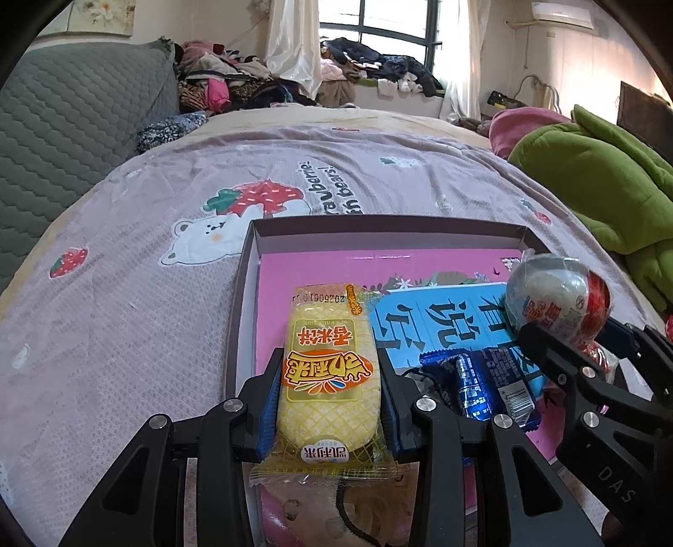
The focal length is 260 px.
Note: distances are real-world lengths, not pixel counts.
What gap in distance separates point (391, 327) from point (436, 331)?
0.03 metres

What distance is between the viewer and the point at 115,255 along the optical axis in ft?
0.68

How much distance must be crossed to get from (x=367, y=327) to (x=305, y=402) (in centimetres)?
4.4

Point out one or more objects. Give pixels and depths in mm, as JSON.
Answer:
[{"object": "soft mauve blanket", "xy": [126, 320], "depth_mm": 158}, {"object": "shallow cardboard tray", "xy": [381, 225], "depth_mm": 221}, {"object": "flat yellow snack pack", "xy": [330, 381], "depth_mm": 93}]

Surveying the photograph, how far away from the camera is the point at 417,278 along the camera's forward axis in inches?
8.11

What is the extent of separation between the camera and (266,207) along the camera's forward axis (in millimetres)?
273

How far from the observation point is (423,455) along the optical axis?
63 mm

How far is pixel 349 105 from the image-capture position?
1745mm

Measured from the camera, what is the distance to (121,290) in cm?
17.7

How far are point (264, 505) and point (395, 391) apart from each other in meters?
0.09

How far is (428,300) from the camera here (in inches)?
7.48

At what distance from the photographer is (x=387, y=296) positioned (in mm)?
191

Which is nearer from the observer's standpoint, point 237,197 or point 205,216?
point 205,216

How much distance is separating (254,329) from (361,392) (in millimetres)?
97

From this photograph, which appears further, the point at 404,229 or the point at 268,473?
the point at 404,229

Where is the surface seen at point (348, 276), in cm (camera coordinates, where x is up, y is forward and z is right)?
(0.9, 20.2, 1.2)

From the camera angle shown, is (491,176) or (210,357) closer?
(210,357)

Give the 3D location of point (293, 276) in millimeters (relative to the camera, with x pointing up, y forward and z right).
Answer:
(9, 199, -30)
